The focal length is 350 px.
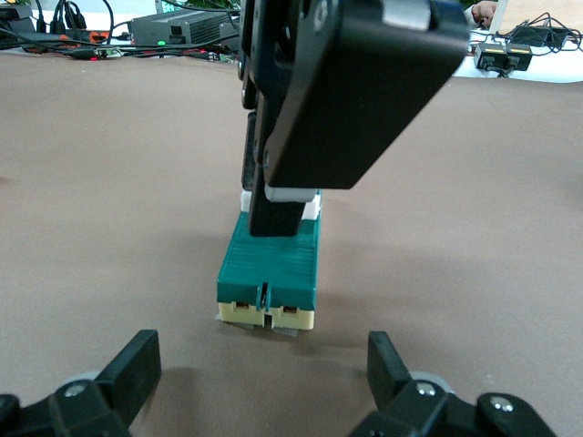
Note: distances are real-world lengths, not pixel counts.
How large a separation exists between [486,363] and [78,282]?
0.204 meters

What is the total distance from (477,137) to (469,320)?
0.841ft

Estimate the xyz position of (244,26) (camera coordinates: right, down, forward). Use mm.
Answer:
(-21, -83, 148)

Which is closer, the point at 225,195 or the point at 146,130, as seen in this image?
the point at 225,195

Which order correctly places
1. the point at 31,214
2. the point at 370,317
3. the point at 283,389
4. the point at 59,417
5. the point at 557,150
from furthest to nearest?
the point at 557,150 > the point at 31,214 > the point at 370,317 > the point at 283,389 > the point at 59,417

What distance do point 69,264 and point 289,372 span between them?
141mm

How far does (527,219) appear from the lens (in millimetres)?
242

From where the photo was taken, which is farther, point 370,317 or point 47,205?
point 47,205

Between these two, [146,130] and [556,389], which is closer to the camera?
[556,389]

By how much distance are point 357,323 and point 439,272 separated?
63 millimetres

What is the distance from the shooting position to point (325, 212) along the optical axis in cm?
24.6

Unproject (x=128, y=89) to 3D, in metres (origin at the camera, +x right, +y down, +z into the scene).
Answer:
(-0.223, -0.179, 0.472)

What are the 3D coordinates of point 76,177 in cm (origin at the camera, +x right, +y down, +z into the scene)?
(-17.4, -3.6, 27.9)

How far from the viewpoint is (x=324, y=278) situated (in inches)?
7.62

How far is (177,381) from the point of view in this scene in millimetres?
144

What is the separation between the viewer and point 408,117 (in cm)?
9.4

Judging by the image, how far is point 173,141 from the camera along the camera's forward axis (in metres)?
0.337

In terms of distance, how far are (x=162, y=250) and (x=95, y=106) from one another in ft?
1.002

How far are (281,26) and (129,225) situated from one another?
169mm

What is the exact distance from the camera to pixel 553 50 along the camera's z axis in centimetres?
78.7

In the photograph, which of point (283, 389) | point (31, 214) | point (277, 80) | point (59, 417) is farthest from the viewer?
point (31, 214)

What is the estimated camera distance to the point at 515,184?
283 millimetres

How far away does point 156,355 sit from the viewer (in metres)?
0.147
